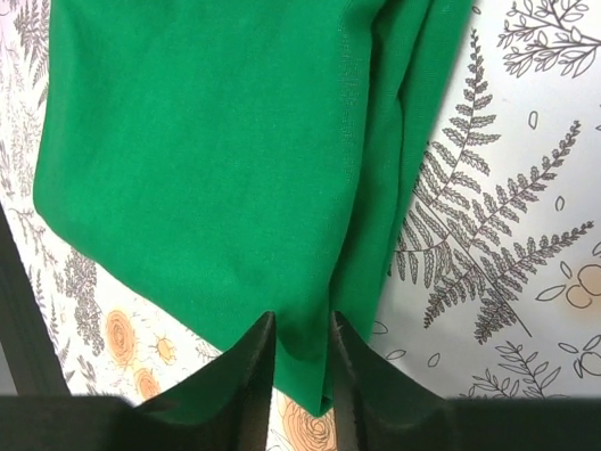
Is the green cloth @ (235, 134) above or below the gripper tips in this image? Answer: The green cloth @ (235, 134) appears above the gripper tips in the image.
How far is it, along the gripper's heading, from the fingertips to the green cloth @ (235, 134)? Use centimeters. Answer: 7.7 cm more.
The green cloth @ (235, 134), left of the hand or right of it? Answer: Left for the green cloth @ (235, 134).
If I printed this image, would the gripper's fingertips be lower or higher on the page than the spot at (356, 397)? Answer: In the image, the gripper's fingertips appear higher than the spot at (356, 397).
